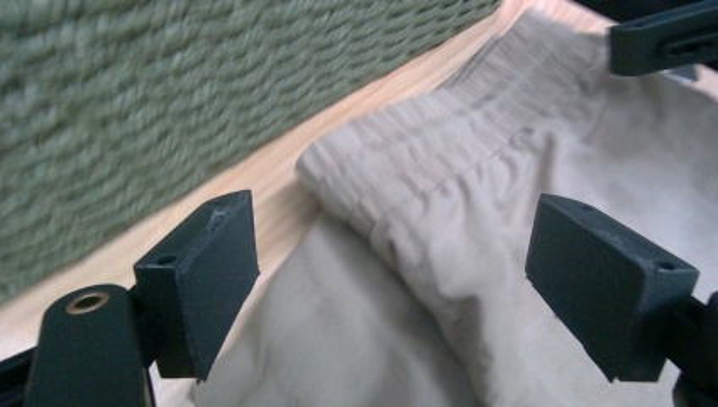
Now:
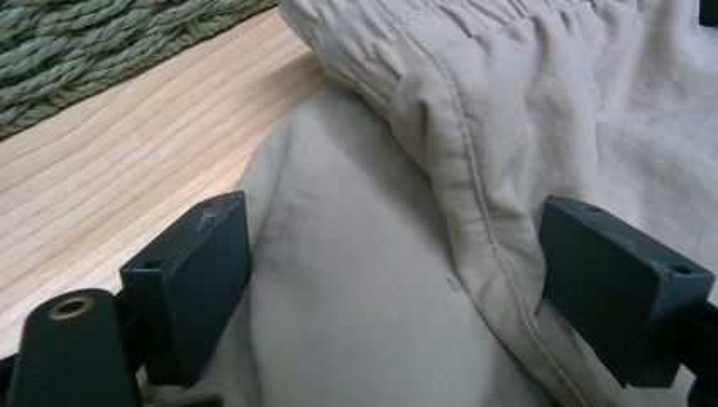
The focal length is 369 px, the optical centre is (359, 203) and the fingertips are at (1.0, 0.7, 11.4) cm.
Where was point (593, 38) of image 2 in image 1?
[499, 183]
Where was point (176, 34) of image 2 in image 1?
[212, 167]
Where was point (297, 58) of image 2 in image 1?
[297, 182]
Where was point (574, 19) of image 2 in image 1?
[486, 172]
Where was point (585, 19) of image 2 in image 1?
[494, 169]
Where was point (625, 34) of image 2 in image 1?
[523, 176]
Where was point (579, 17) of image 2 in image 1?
[490, 169]
